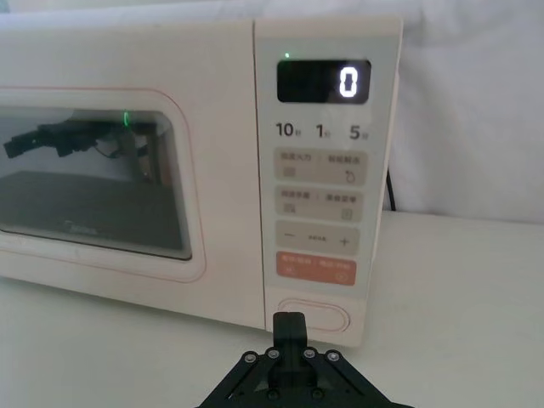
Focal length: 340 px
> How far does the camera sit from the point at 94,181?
About 26.6 cm.
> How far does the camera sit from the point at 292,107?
About 19.5 cm.
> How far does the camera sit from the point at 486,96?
About 40.5 cm.
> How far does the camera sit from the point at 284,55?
About 18.4 cm.
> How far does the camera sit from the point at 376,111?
About 18.5 cm.
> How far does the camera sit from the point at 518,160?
About 42.6 cm.
